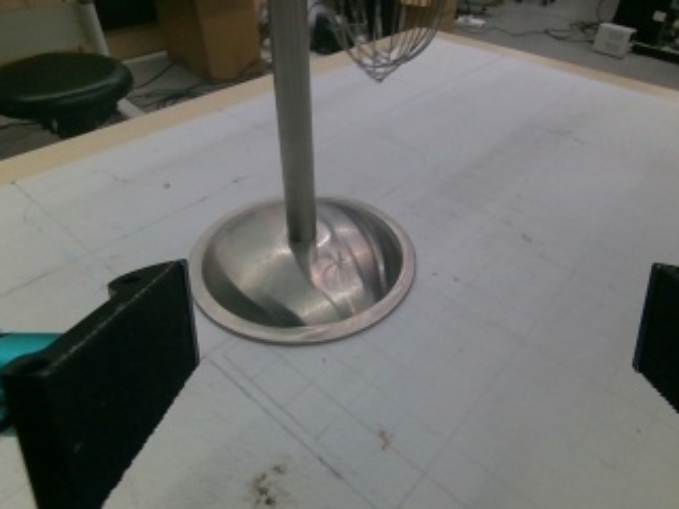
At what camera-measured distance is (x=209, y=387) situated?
237 millimetres

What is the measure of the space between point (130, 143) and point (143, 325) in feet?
1.361

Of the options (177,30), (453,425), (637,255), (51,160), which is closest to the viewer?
(453,425)

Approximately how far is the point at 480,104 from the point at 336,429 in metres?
0.441

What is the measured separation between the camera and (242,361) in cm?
24.9

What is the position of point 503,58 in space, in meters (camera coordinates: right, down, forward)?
(0.247, -0.295, 0.674)

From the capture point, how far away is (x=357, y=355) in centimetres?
25.3

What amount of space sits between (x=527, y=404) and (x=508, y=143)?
1.010ft

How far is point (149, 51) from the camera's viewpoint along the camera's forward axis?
233.4cm

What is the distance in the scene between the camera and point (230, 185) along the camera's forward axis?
0.385m

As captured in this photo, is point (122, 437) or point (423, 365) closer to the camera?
point (122, 437)

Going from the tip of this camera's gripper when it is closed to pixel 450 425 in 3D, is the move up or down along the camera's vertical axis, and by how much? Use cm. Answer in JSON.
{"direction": "down", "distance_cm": 7.6}

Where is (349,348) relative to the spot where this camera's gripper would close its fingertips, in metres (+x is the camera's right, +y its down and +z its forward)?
(-0.011, 0.045, 0.143)

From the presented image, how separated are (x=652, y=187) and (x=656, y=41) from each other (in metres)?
2.962

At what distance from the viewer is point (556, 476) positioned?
200 mm

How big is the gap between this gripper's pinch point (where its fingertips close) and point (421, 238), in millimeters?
227

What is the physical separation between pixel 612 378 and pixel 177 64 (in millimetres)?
2488

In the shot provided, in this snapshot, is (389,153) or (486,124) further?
(486,124)

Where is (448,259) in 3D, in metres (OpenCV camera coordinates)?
(0.076, 0.004, 0.315)

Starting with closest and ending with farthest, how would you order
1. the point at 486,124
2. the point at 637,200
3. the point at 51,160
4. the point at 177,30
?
the point at 637,200
the point at 51,160
the point at 486,124
the point at 177,30

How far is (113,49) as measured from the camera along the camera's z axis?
222.4 cm

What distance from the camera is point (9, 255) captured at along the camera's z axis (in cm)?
31.5

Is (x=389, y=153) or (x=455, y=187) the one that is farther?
(x=389, y=153)

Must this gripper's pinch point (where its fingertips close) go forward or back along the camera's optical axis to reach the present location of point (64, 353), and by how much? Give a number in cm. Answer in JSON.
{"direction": "back", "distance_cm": 5.3}

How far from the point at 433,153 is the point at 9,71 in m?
1.140

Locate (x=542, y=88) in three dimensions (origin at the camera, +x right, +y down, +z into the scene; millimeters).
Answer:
(264, -216, 579)

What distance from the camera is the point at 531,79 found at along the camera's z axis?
60.6 cm
